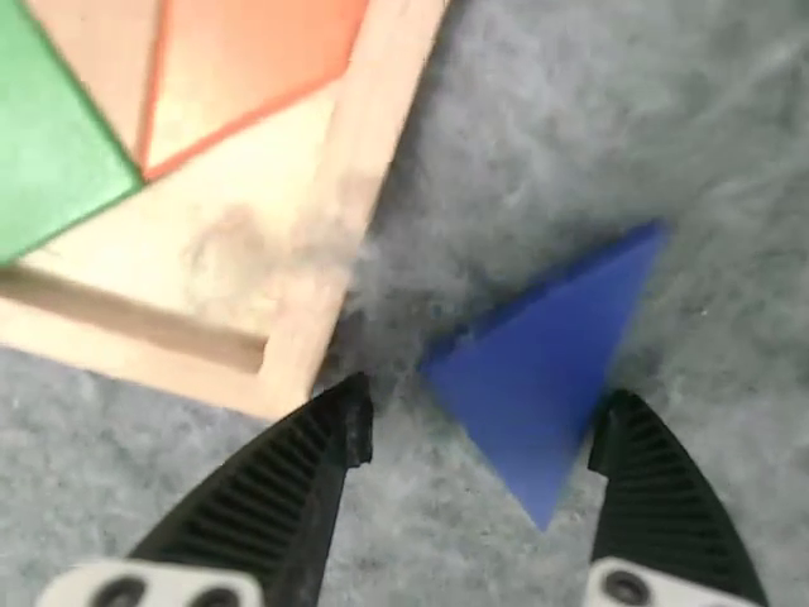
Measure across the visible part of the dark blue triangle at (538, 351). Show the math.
Physical span: about 2.8 cm
Opposite edges: (473, 325), (605, 379)
Apparent span = sqrt((605 - 473)^2 + (379 - 325)^2) = 143 px
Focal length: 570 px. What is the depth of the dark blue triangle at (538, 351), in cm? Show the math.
Depth = focal length * physical span / apparent span = 570 * 2.8 / 143 = 11.2 cm
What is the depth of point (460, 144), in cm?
9.6
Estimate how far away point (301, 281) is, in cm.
9.9
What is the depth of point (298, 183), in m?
0.094
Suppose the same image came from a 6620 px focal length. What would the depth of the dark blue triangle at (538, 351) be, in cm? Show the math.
Depth = focal length * physical span / apparent span = 6620 * 2.8 / 143 = 129.6 cm
